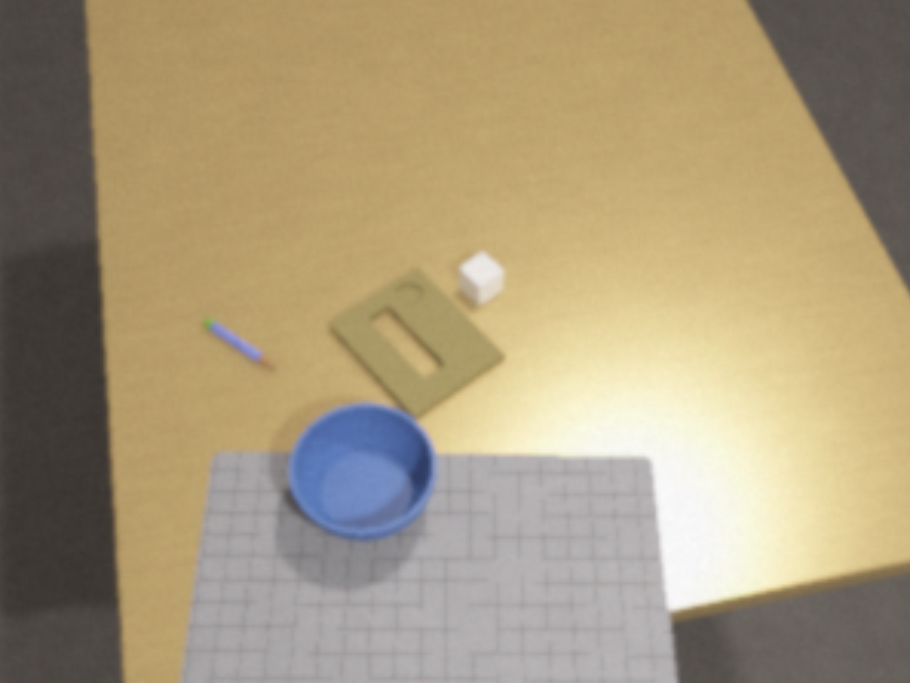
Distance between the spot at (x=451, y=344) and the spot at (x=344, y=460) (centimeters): 15.1
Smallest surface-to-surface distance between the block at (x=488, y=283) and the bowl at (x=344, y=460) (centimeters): 16.5
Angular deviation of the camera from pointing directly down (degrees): 35
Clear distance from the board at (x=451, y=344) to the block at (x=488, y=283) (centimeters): 2.0
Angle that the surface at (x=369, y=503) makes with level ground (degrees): 0
